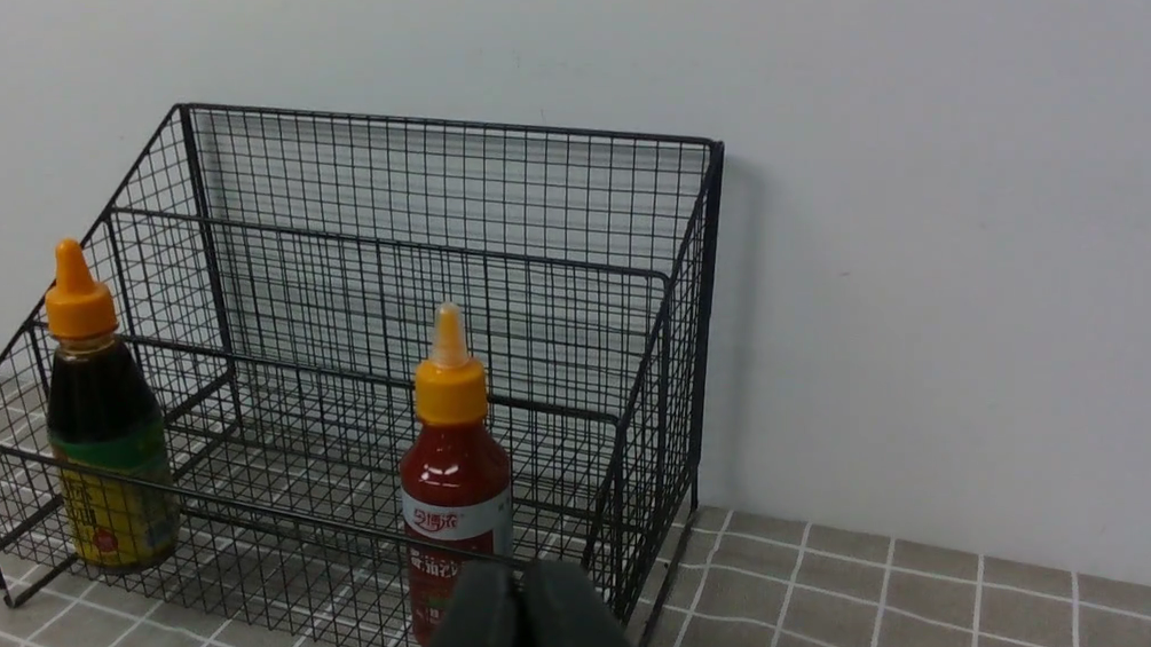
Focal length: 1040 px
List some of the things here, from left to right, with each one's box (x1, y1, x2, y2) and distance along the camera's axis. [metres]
- dark green sauce bottle: [46, 239, 180, 571], 0.533 m
- red sauce bottle: [400, 303, 512, 646], 0.462 m

